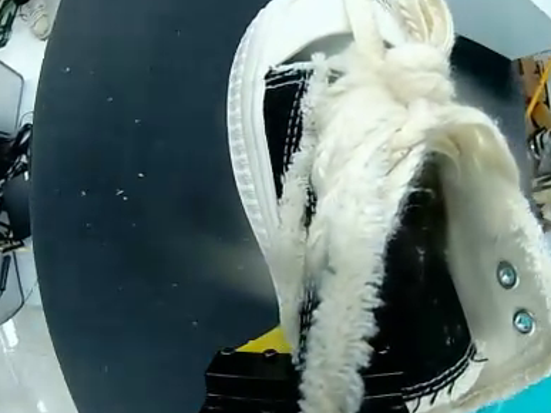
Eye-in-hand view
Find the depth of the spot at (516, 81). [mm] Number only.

358

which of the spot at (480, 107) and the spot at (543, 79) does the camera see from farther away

spot at (543, 79)

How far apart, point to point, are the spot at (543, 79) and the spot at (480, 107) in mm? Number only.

1831

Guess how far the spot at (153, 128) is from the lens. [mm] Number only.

241

